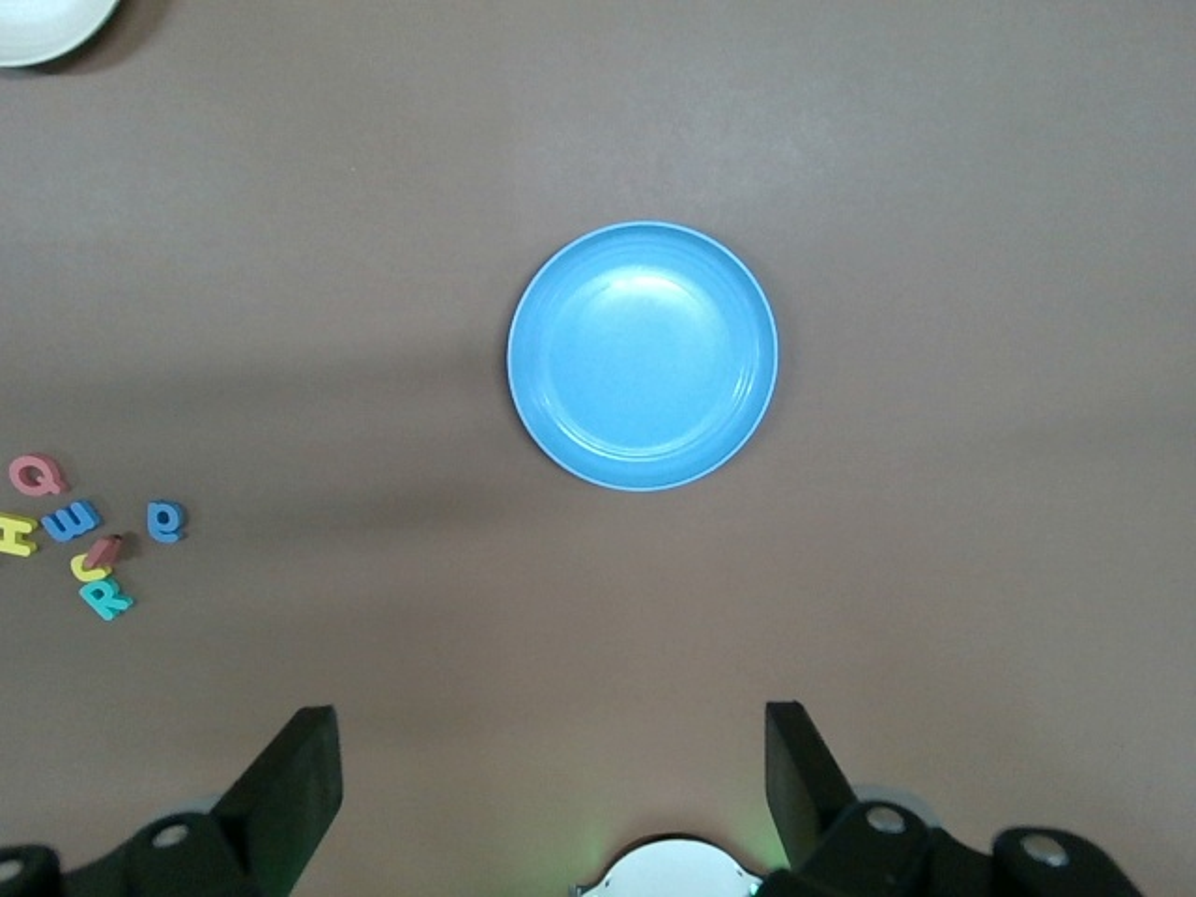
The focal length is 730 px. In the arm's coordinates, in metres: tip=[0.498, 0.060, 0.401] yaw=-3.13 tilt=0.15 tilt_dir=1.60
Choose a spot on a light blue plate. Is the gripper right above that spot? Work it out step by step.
Light blue plate: pixel (641, 355)
Going straight down, the gripper lands at: (580, 389)
Error right in the picture ≈ 0.046 m
Error up in the picture ≈ 0.025 m
Picture right, in the arm's axes = (cos(yaw), sin(yaw)) = (cos(-3.13), sin(-3.13)) = (-1.000, -0.012)
Picture up, in the arm's axes = (-sin(yaw), cos(yaw)) = (0.012, -1.000)
Move = error right * picture right + error up * picture up = 0.046 * (-1.000, -0.012) + 0.025 * (0.012, -1.000) = (-0.046, -0.026) m
New position = tip + move = (0.498, 0.060) + (-0.046, -0.026) = (0.452, 0.034) m
Length of the move = sqrt((-0.046)^2 + (-0.026)^2) = 0.053 m
Lined up (within 0.02 m)? 0.053 >= 0.02, so no
